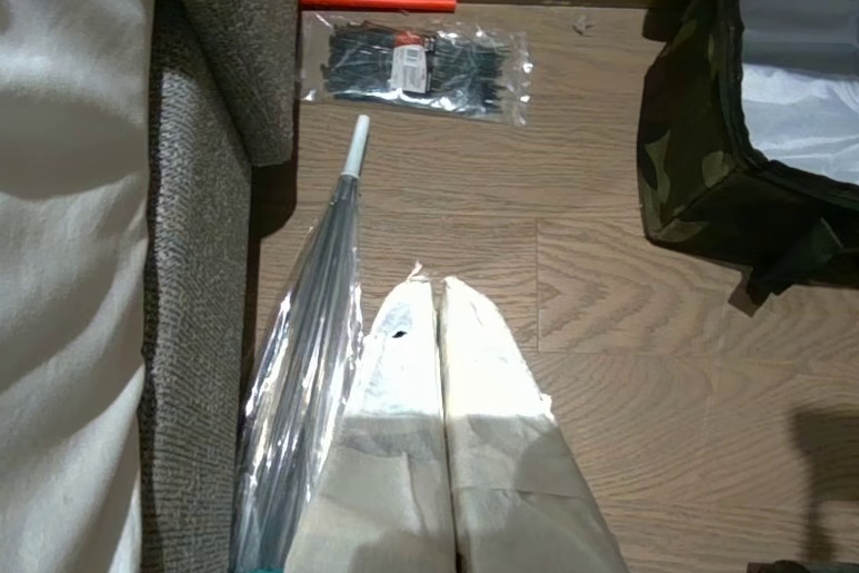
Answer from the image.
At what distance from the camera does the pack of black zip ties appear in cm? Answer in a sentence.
Relative to the camera, the pack of black zip ties sits at a depth of 73.1 cm.
